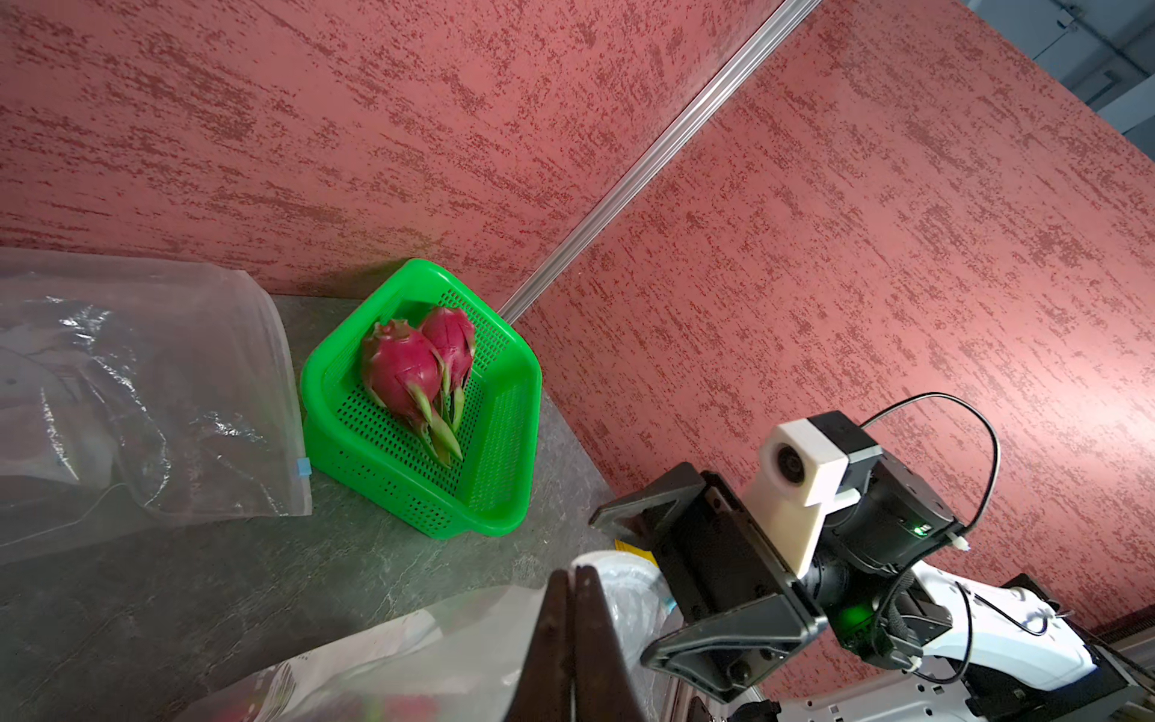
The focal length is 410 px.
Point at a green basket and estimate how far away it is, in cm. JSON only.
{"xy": [363, 447], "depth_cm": 35.2}
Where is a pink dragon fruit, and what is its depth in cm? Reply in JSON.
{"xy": [403, 367], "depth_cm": 47.3}
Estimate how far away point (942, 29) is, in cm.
64.7
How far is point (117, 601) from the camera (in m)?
0.263
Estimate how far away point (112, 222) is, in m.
0.345
